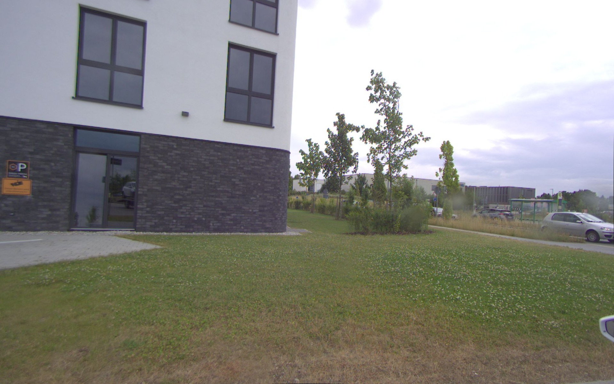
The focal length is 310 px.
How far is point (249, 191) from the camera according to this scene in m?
10.8

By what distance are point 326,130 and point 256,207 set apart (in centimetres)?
1110

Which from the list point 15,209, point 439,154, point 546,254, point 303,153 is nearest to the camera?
point 546,254

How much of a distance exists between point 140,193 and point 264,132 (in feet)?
14.3

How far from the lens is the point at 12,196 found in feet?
27.2

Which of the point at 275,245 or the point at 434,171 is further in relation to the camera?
the point at 434,171

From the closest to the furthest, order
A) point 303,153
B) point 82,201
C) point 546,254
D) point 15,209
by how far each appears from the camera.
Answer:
point 546,254 → point 15,209 → point 82,201 → point 303,153

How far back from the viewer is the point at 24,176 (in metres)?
8.34

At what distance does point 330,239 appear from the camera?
30.7ft

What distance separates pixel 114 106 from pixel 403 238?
9.47m

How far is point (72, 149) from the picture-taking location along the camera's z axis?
9.03 meters

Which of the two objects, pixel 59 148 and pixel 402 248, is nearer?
pixel 402 248

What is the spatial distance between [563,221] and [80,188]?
2272cm

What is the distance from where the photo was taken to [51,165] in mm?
8614

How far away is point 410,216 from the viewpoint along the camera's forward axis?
1311 cm

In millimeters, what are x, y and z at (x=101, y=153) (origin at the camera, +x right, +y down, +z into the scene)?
(-6118, -1168, 9284)

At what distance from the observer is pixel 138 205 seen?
947 cm

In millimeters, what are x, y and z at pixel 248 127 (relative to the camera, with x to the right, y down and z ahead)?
(-2065, -2186, 10768)

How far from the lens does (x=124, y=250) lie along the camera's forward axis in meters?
6.64

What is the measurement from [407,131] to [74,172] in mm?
11577

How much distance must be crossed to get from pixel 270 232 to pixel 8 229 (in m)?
6.97

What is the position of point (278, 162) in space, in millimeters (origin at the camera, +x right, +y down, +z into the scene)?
(-1111, -1094, 11249)

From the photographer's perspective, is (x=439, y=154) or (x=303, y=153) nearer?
(x=439, y=154)
